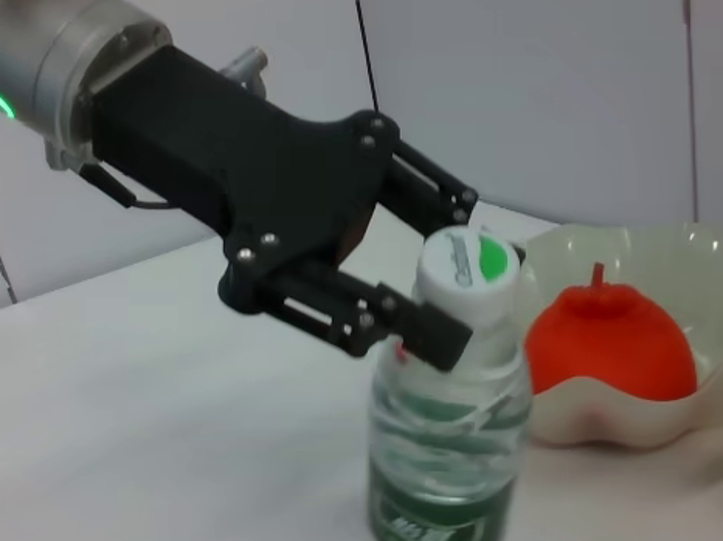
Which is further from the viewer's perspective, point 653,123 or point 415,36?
point 415,36

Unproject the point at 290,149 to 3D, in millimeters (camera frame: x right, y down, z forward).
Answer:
(-23, -40, 313)

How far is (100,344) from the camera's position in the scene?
72.8 cm

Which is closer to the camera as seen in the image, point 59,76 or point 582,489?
point 59,76

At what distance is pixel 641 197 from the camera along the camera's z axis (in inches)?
28.31

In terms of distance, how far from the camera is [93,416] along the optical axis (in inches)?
24.34

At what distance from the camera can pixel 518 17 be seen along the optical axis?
76.2 cm

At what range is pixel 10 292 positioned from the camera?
0.858 metres

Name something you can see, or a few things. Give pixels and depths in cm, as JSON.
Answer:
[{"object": "fruit plate", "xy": [667, 258], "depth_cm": 59.2}, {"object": "bottle", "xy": [449, 468], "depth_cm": 34.4}, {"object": "orange", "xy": [605, 346], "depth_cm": 47.4}]

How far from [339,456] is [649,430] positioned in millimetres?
168

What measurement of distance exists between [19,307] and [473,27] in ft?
1.541

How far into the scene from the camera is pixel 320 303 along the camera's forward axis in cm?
29.1

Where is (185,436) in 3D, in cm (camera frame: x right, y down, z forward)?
(-10.8, 10.2, 57.3)

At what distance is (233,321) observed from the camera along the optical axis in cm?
72.6

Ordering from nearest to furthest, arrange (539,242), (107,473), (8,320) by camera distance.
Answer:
(107,473) → (539,242) → (8,320)

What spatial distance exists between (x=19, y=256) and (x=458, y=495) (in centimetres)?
62.1

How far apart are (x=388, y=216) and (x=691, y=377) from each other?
45.5 cm

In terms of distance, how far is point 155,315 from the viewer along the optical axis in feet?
2.518
